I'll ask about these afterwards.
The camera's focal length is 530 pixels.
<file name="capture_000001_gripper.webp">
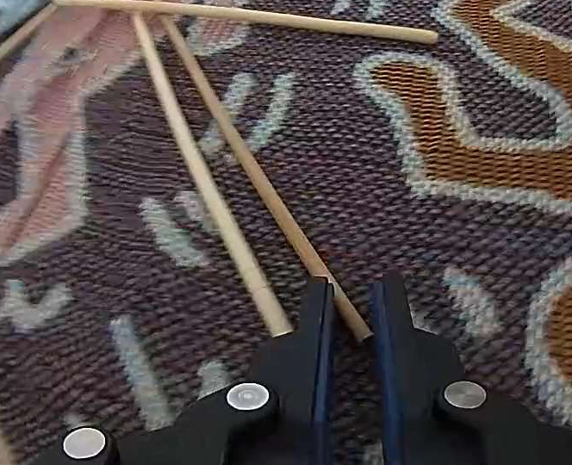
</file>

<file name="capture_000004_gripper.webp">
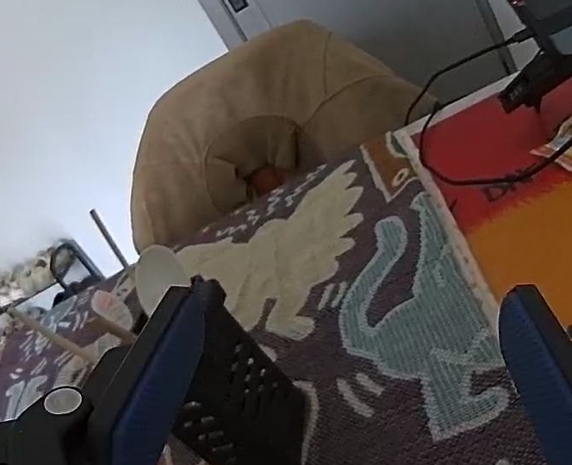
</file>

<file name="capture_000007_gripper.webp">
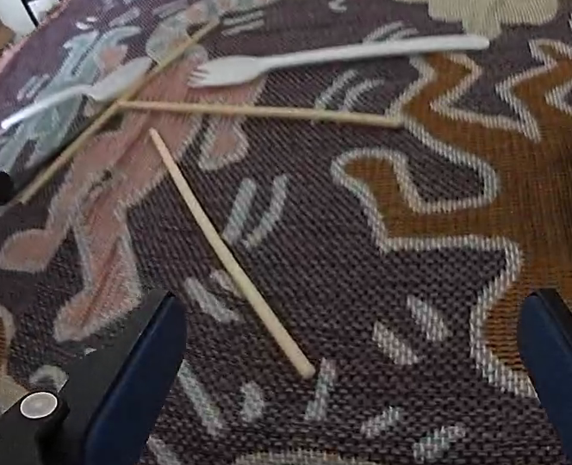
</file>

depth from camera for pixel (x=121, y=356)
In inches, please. about 3.5 inches
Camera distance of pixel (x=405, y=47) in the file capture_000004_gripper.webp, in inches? about 69.1 inches
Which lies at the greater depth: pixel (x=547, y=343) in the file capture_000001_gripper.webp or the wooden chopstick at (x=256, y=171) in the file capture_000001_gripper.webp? the wooden chopstick at (x=256, y=171) in the file capture_000001_gripper.webp
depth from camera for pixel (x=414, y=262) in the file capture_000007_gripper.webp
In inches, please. about 7.7 inches
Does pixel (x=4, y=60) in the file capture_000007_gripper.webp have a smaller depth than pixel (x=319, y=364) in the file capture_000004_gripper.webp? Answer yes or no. no
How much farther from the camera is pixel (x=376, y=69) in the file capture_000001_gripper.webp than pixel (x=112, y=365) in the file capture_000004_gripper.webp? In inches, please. 3.2 inches
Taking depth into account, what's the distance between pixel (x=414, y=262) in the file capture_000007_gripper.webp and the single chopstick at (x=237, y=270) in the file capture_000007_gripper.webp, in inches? about 2.8 inches
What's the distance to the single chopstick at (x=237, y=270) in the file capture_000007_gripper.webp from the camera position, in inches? about 8.5 inches
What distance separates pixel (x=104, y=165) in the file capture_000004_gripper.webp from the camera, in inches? about 78.8 inches
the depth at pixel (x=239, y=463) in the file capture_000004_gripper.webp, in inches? about 12.0 inches
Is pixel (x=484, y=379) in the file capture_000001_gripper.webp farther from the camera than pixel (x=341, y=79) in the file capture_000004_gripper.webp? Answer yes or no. no
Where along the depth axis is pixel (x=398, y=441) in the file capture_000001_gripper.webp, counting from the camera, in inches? about 3.0 inches
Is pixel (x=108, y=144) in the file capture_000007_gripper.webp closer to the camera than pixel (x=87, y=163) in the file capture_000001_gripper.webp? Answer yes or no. no
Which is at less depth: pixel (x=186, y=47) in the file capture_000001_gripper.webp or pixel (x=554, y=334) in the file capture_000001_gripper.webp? pixel (x=554, y=334) in the file capture_000001_gripper.webp
